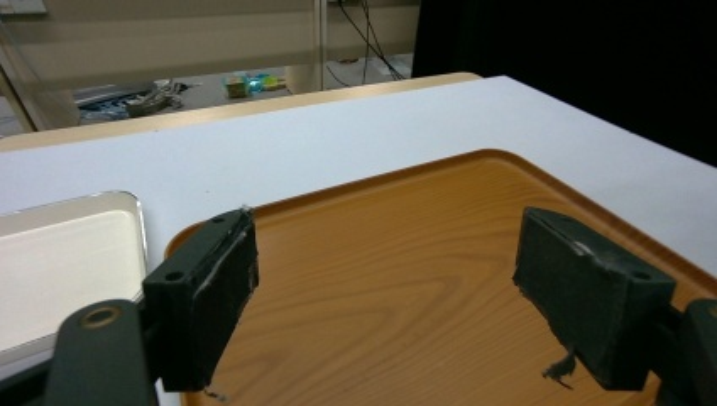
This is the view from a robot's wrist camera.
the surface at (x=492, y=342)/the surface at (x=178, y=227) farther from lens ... The surface at (x=178, y=227).
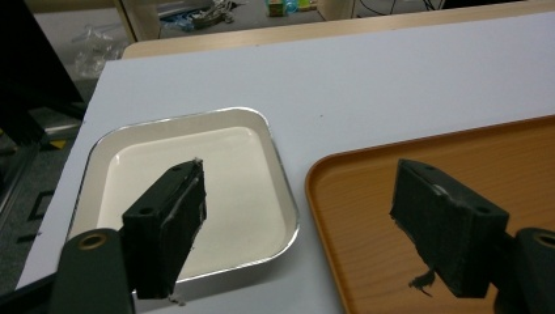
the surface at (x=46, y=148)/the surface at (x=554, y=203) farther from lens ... The surface at (x=46, y=148).
